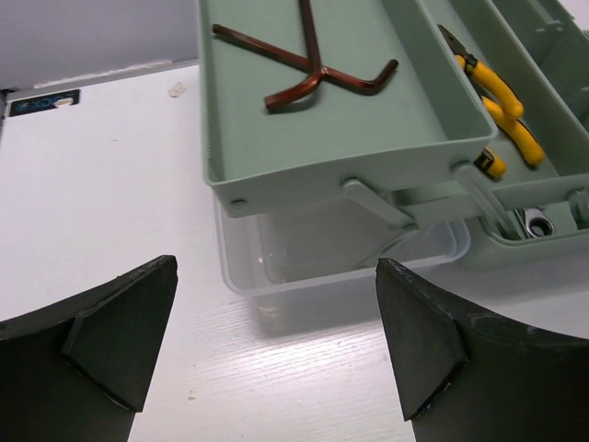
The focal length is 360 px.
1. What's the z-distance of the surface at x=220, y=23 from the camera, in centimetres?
31.9 centimetres
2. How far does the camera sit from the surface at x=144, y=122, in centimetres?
53.2 centimetres
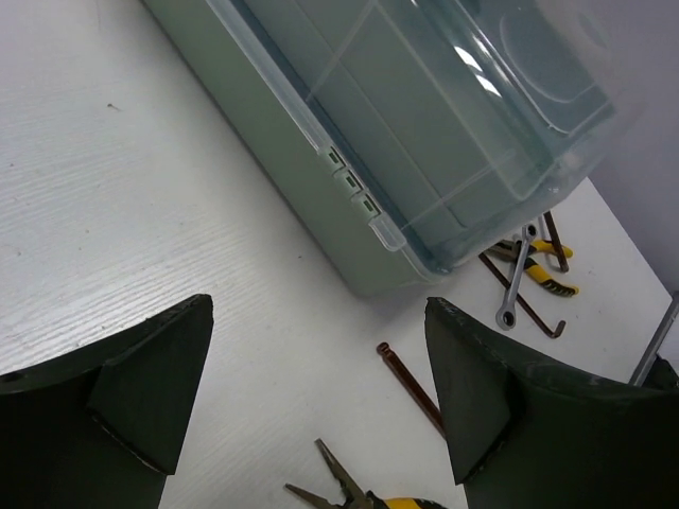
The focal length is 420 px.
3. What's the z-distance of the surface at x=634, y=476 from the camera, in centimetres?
5.0 centimetres
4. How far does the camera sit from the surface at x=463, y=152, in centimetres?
23.2 centimetres
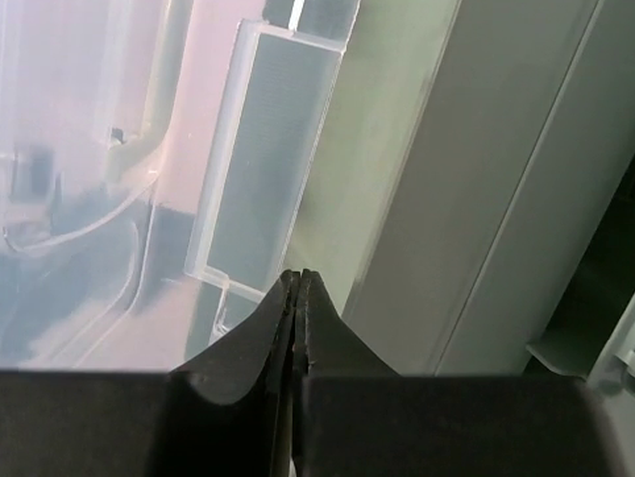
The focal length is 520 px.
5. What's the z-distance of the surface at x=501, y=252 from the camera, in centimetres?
17.2 centimetres
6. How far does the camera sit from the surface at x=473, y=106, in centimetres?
14.4 centimetres
